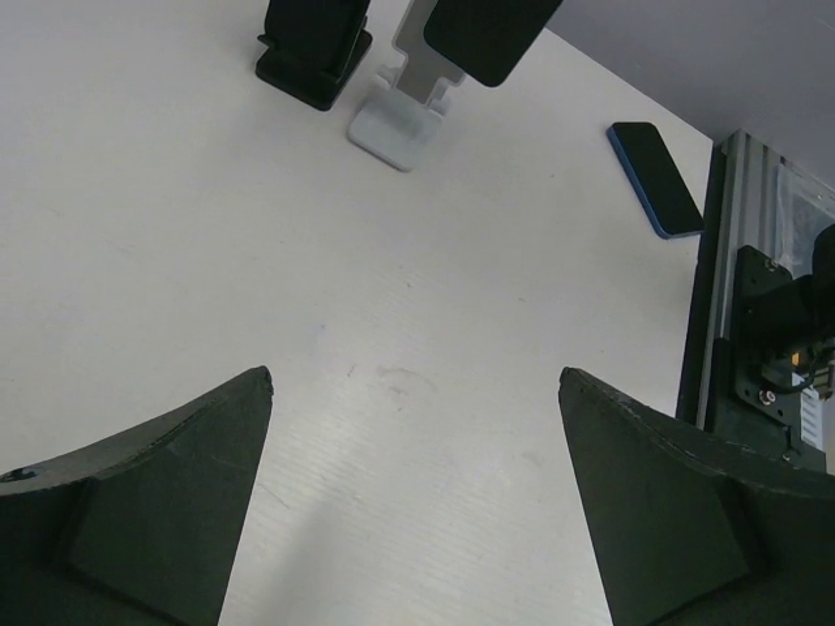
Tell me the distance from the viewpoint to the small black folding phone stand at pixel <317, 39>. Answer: 40.6 cm
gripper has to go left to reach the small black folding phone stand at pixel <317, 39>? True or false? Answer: true
